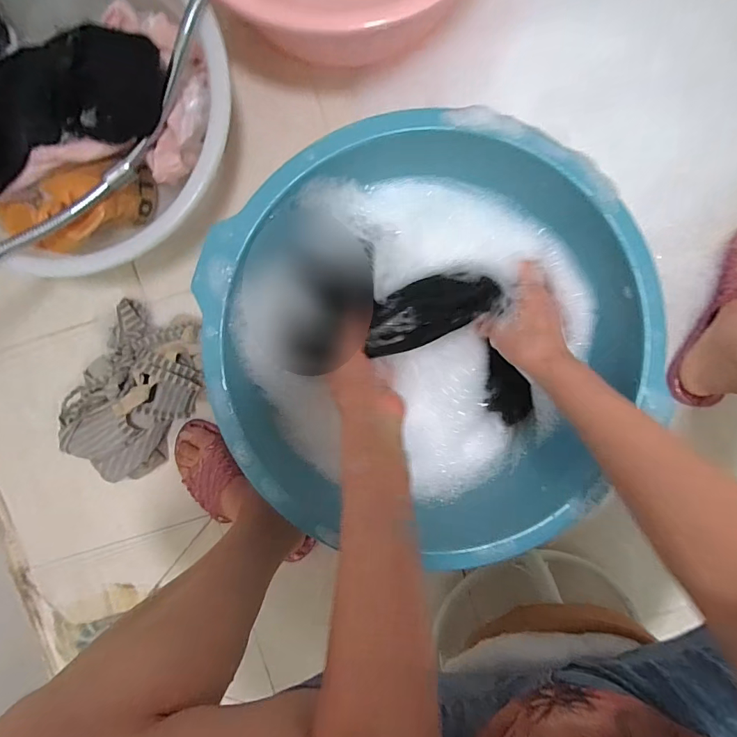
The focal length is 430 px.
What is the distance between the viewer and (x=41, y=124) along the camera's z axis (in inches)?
16.91

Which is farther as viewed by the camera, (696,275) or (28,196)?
(696,275)

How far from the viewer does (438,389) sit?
458 millimetres

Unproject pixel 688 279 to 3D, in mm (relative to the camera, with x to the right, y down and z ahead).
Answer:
(397, -111, 537)

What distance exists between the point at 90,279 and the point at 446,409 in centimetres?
48.7

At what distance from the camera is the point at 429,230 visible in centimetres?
42.7

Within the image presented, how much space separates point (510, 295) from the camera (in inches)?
16.87

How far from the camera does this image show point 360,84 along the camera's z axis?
0.540 metres

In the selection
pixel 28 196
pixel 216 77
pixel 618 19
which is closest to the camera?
pixel 216 77

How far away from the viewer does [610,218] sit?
1.174 ft

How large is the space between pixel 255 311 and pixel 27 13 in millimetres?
402

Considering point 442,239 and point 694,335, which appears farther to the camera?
point 694,335

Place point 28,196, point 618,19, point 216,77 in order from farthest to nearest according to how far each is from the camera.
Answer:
point 618,19 → point 28,196 → point 216,77

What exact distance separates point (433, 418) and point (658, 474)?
21.8 cm

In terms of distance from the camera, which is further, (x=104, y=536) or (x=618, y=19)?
(x=104, y=536)

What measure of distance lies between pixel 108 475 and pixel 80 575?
188mm

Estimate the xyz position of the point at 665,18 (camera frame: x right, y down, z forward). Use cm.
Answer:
(33.9, -40.0, 49.1)

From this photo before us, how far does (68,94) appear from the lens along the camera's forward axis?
0.420m

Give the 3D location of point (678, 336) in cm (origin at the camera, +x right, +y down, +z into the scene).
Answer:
(39.6, -4.1, 55.2)

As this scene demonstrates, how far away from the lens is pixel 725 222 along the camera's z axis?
528 millimetres

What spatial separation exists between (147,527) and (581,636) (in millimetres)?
550

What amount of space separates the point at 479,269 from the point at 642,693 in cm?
37.5

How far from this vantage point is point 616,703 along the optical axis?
30.4cm
